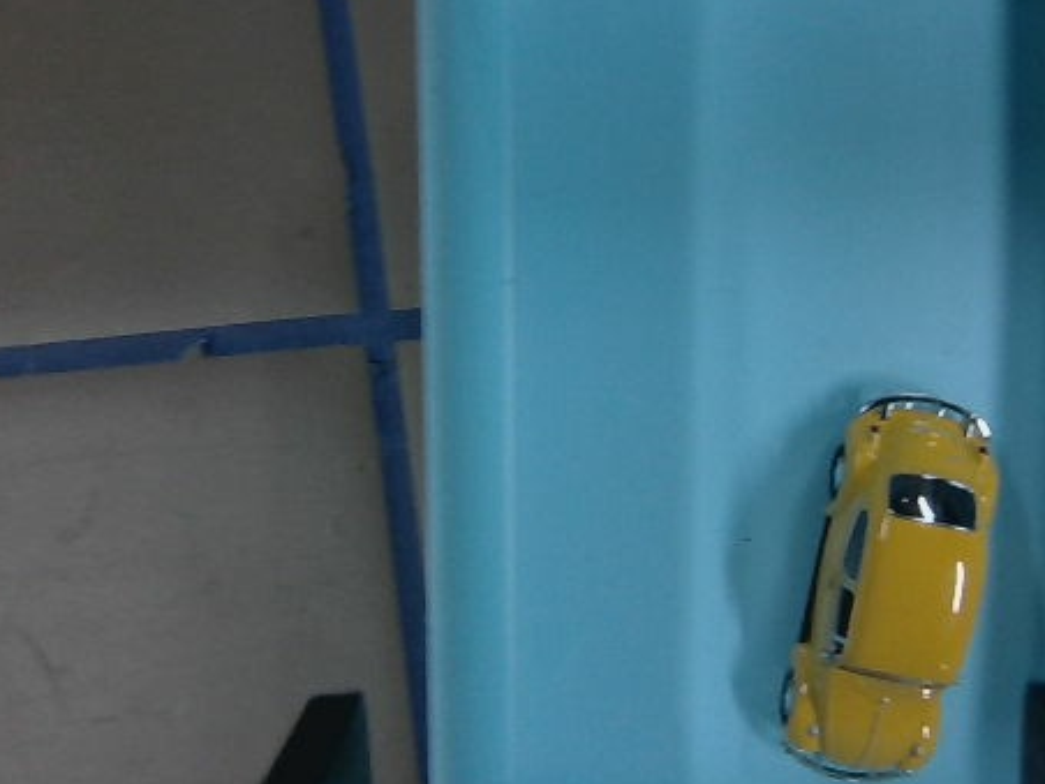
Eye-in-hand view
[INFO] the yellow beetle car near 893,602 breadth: 4.8 centimetres
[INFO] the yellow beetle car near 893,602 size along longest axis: 12.1 centimetres
